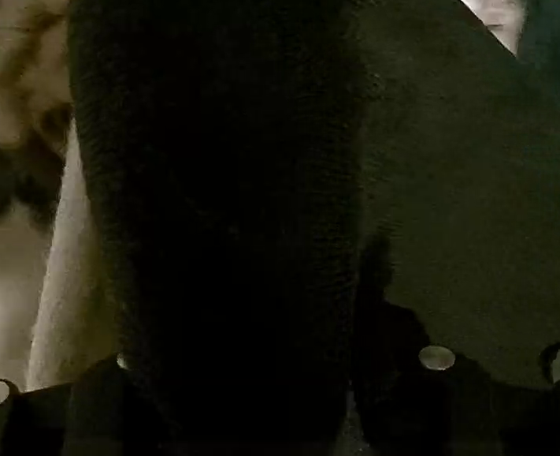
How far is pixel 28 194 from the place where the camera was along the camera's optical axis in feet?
0.521

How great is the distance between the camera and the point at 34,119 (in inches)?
6.22

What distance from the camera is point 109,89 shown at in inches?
3.68

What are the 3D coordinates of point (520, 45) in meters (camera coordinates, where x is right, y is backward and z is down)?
(0.180, -0.308, -0.129)

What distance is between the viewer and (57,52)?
0.525 feet

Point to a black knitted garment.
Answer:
(276, 107)

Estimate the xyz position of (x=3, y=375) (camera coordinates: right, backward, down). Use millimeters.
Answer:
(-99, -151, 58)

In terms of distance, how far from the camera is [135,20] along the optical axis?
9.4cm

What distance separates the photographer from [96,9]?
3.65 inches

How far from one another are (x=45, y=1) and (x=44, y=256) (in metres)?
0.097

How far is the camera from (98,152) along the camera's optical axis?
94 mm

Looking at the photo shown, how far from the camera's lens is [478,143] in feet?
0.564
